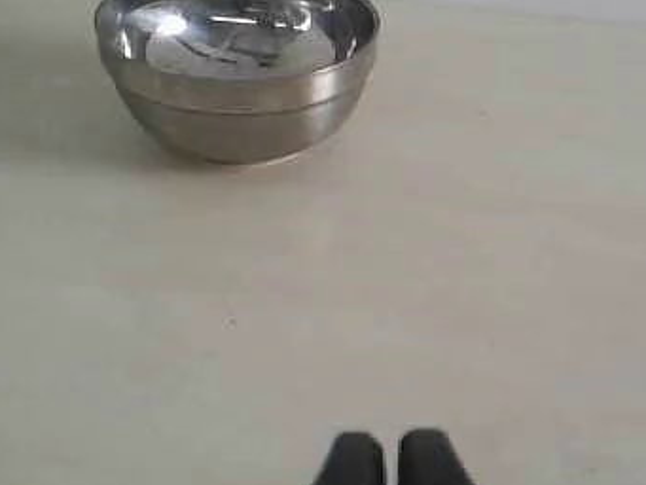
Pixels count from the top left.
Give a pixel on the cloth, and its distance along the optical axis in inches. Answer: I can't find the cloth in this picture.
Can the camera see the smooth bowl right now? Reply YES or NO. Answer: YES
